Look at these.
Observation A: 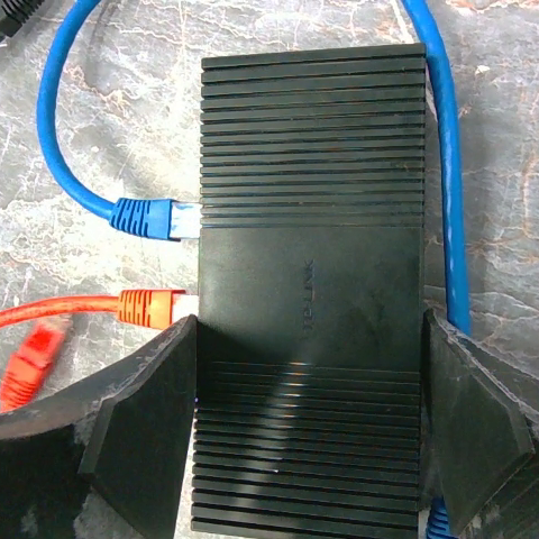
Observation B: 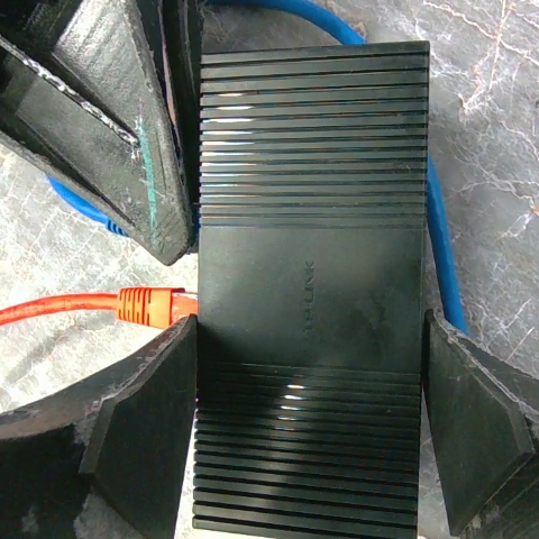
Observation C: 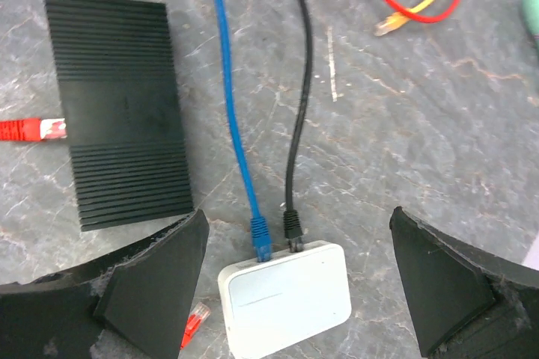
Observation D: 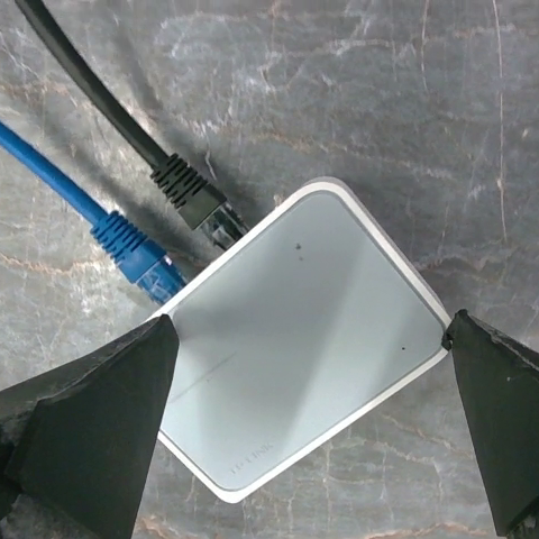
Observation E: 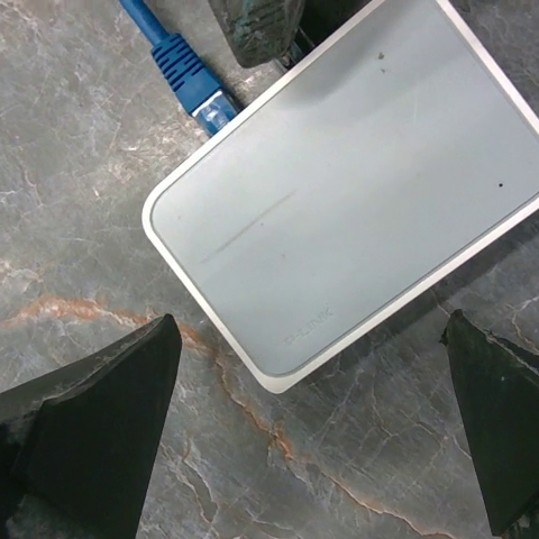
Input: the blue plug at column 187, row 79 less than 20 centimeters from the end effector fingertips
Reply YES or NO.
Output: YES
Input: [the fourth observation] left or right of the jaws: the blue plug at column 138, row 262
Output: left
